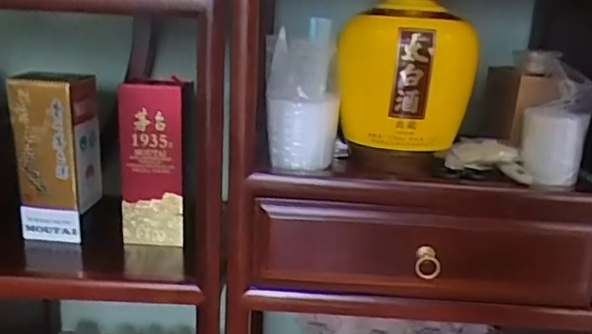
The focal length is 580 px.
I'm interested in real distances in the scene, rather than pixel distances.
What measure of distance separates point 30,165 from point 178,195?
0.694 ft

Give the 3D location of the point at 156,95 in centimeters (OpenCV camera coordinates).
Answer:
(-19.0, -9.7, 78.8)

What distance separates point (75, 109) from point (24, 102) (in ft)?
0.21

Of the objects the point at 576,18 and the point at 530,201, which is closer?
the point at 530,201

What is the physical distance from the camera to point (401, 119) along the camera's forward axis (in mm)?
694

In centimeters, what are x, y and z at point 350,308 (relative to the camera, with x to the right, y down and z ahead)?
(7.1, 18.2, 74.2)

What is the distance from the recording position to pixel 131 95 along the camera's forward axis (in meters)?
0.79

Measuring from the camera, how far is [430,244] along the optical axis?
2.293ft

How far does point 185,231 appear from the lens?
849 mm

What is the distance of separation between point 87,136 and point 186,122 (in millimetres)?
167

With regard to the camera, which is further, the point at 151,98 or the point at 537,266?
the point at 151,98

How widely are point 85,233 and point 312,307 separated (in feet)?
1.18

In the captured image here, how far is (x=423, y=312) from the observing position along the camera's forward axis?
73.6 cm

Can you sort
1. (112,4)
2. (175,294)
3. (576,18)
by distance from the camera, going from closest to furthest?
(112,4) < (175,294) < (576,18)

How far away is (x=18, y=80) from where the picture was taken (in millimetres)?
809

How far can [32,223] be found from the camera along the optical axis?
0.85 meters

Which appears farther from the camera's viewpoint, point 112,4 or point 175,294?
point 175,294

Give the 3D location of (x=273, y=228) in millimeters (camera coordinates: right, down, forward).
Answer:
(-27, 76, 713)

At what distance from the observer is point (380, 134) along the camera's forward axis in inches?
27.79

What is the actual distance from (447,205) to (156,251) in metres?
0.43

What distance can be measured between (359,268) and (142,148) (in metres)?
0.35

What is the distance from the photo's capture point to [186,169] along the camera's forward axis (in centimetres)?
81.7

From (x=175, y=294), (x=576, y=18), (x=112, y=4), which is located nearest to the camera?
(x=112, y=4)
